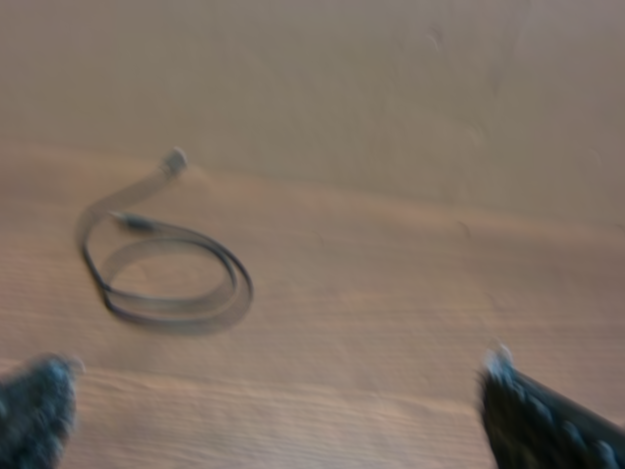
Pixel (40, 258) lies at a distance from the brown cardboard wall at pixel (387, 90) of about 46.0 cm.
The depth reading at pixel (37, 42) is 50.6 cm.
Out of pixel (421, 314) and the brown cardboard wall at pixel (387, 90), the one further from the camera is the brown cardboard wall at pixel (387, 90).
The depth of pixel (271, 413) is 28.2 cm.
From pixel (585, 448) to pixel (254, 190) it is 52.9 cm.
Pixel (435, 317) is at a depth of 41.3 cm.
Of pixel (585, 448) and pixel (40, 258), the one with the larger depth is pixel (40, 258).
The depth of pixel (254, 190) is 57.4 cm.
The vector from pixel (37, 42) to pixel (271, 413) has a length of 53.3 cm.
